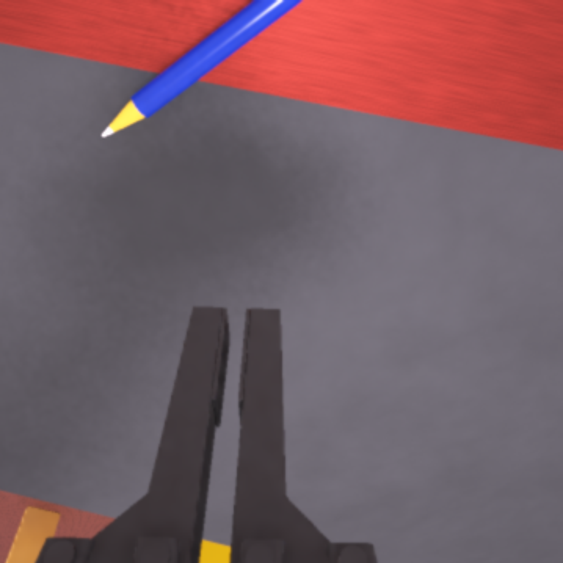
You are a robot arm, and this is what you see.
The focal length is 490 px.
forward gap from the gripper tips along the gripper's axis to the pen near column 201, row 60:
12.3 cm
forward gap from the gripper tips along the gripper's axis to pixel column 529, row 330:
11.9 cm
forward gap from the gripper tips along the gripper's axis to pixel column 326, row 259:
12.0 cm
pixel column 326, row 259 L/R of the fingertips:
Right
